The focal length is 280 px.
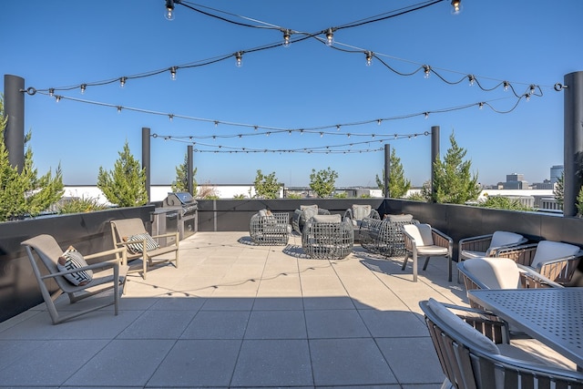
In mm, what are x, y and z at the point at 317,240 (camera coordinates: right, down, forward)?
(494, 867, 5395)

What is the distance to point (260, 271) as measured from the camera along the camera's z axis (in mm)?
4578

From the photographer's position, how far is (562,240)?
3.34 meters

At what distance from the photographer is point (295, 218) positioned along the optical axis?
331 inches

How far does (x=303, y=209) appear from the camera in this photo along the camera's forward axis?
26.9 feet

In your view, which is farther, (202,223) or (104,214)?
(202,223)

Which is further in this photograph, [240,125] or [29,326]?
[240,125]

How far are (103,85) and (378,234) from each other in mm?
5812

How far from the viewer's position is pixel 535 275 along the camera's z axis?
2424 mm

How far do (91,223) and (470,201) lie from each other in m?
6.93

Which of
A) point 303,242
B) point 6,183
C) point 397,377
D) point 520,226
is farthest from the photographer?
point 303,242

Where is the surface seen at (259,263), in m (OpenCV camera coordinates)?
(-0.57, 1.23, 5.04)

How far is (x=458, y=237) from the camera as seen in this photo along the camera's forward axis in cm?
516

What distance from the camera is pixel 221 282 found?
3998 mm

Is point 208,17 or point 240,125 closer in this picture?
point 208,17

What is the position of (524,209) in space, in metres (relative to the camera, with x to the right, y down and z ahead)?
(3.92, 0.25, 4.77)

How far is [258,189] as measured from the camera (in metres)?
10.6

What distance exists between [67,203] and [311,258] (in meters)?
4.85

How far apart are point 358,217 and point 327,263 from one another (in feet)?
10.8

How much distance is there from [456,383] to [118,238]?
5.04 meters

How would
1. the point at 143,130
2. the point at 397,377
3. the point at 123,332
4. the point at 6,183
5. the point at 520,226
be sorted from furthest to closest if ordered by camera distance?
1. the point at 143,130
2. the point at 520,226
3. the point at 6,183
4. the point at 123,332
5. the point at 397,377

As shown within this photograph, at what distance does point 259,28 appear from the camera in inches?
144

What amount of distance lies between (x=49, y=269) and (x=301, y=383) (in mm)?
2594
